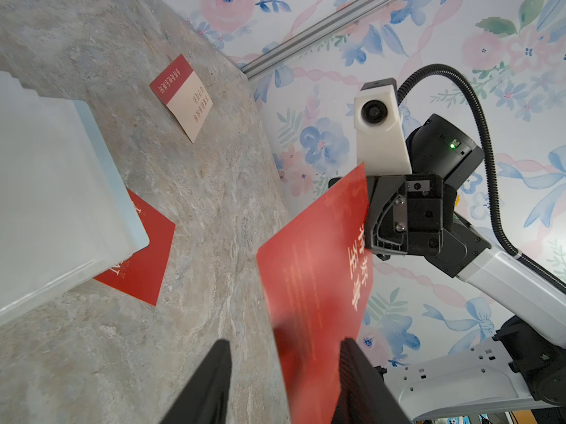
Straight-line distance, gripper fingertips to the photo album seen at (10, 199)?
A. 101.0 cm
B. 10.0 cm
C. 46.7 cm
D. 21.5 cm
-> D
